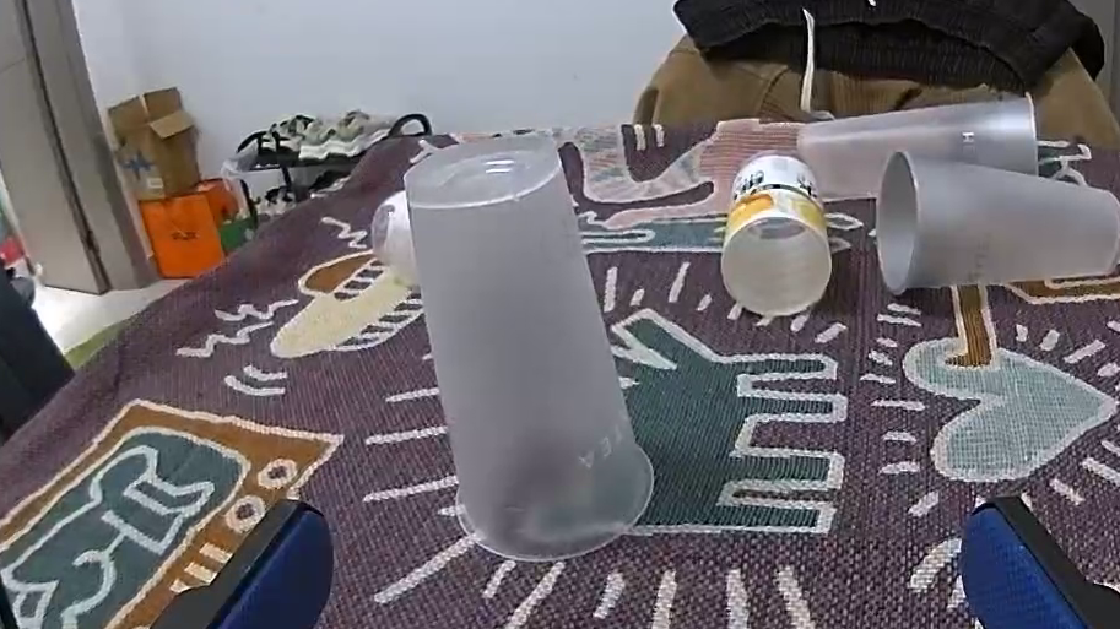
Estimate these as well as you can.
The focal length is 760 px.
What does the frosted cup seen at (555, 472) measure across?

The estimated width of the frosted cup seen at (555, 472) is 65 millimeters.

